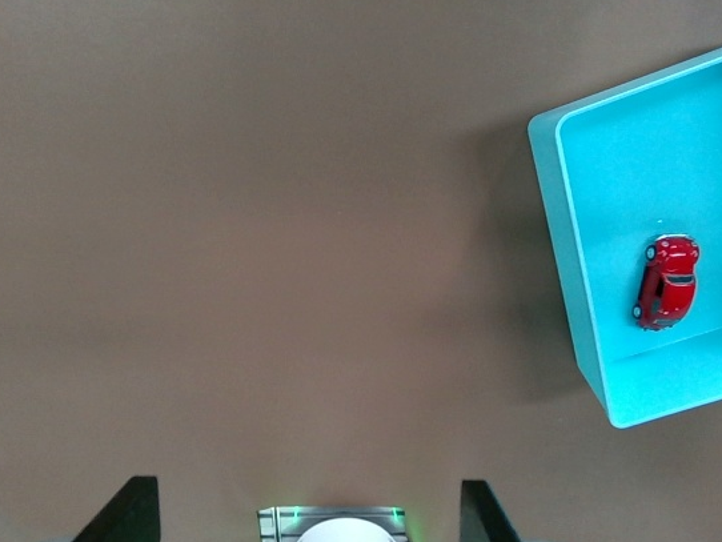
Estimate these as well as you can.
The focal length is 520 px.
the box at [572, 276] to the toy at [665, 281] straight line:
4.8 inches
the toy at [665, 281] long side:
3.9 inches
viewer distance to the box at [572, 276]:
19.5 inches
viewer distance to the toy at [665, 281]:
21.1 inches
